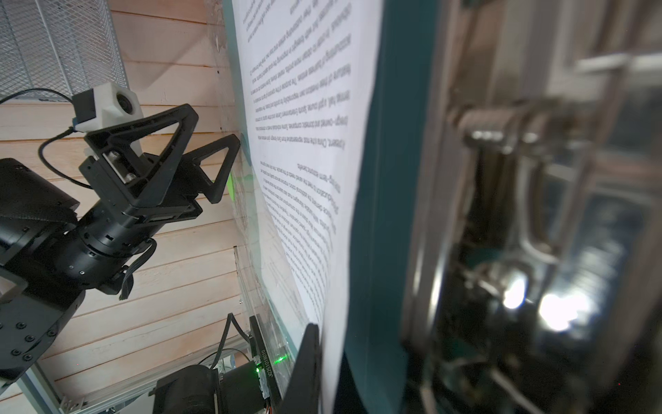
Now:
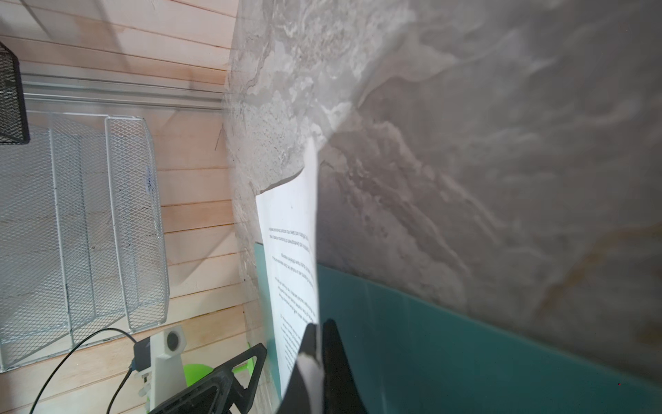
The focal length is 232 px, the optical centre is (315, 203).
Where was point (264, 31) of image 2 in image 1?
out of view
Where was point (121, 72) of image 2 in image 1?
out of view
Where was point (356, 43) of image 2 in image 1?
out of view
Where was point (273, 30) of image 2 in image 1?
out of view
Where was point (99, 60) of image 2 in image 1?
out of view
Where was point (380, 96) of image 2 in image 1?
out of view
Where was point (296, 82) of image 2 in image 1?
out of view
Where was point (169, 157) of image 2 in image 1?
out of view
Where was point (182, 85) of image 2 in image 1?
out of view
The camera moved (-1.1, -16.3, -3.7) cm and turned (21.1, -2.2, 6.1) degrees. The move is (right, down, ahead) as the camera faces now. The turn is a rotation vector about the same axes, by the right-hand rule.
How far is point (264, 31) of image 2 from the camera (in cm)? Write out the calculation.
Same point in image 1: out of view, so can't triangulate
Depth ≈ 18.3 cm
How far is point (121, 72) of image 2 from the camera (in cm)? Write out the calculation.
Same point in image 1: out of view, so can't triangulate
Depth ≈ 42.0 cm
